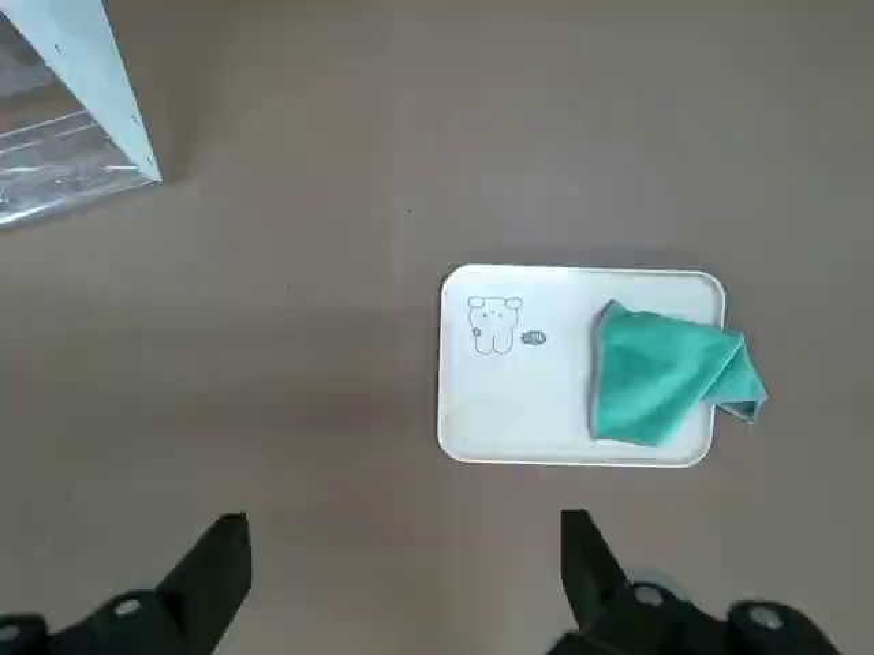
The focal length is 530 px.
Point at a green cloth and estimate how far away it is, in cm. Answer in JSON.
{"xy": [660, 365], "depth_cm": 54.5}
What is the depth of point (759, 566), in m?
0.61
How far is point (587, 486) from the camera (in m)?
0.60
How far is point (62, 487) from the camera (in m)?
0.60
